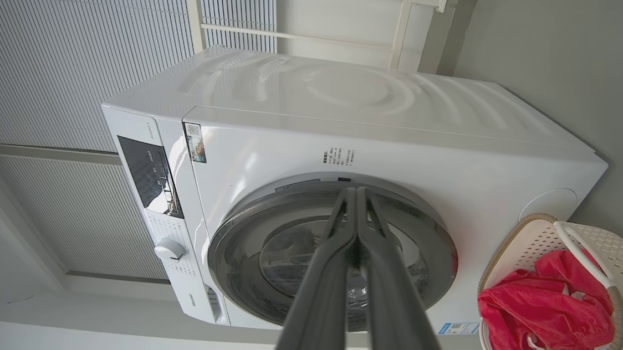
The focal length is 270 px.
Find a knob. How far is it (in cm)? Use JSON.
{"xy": [169, 251], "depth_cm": 48.9}
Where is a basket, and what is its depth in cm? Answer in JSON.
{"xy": [527, 242], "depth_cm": 48.8}
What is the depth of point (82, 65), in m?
1.203
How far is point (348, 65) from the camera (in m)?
0.690
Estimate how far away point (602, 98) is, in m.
0.467
